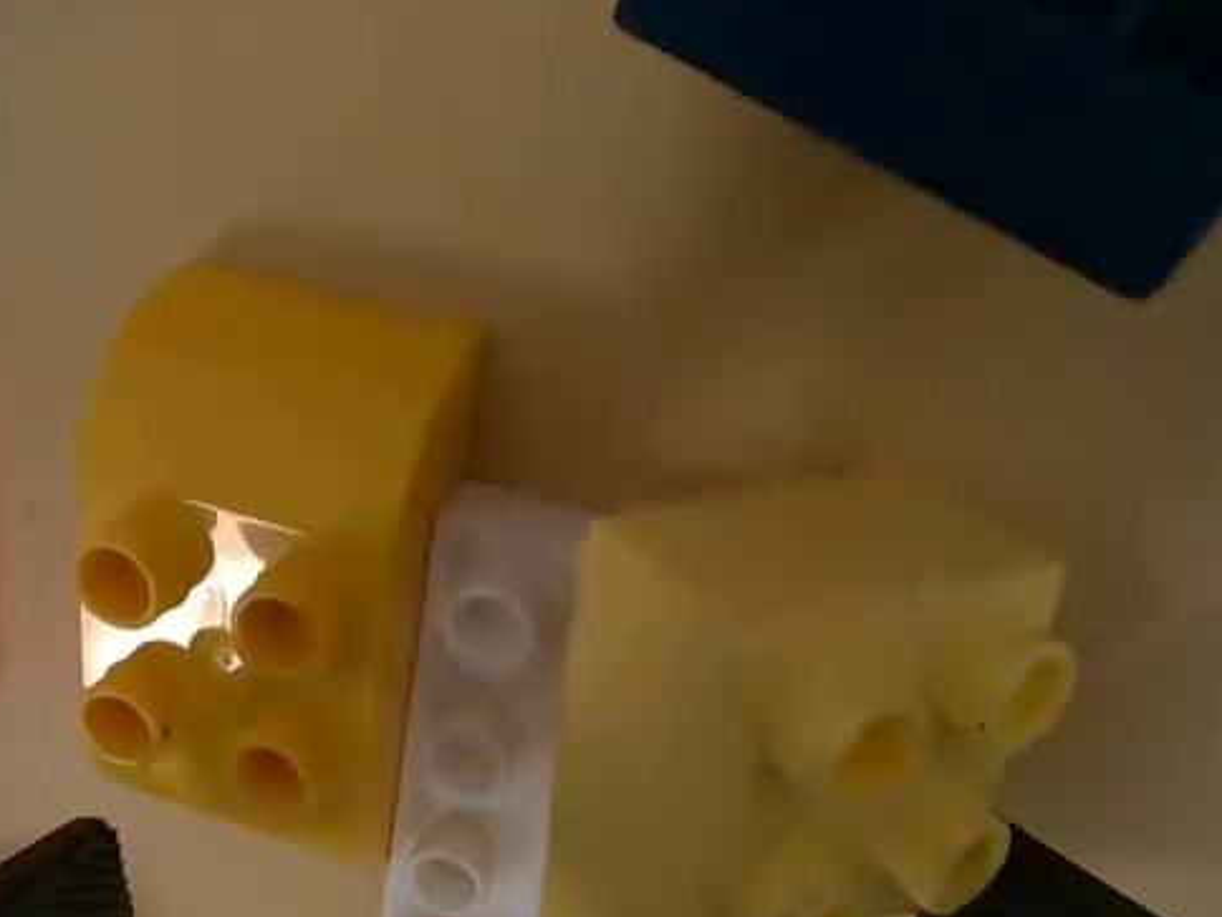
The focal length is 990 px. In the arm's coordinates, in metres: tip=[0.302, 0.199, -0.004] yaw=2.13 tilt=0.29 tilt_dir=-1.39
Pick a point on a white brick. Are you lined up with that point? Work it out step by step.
White brick: at (478, 766)
Going straight down, the gripper lands at: (542, 827)
Offset right in the image ≈ -0.006 m
Offset up in the image ≈ 0.007 m
Image right, in the arm's axes = (cos(yaw), sin(yaw)) = (cos(2.13), sin(2.13)) = (-0.531, 0.848)
Image up, in the arm's axes = (-sin(yaw), cos(yaw)) = (-0.848, -0.531)
Move = offset right × image right + offset up × image up = -0.006 × (-0.531, 0.848) + 0.007 × (-0.848, -0.531) = (-0.003, -0.009) m
Goal = tip + move = (0.302, 0.199) + (-0.003, -0.009) = (0.299, 0.190) m
Length of the move = √((-0.003)² + (-0.009)²) = 0.009 m
Lined up (within 0.02 m)? 0.009 < 0.02, so yes
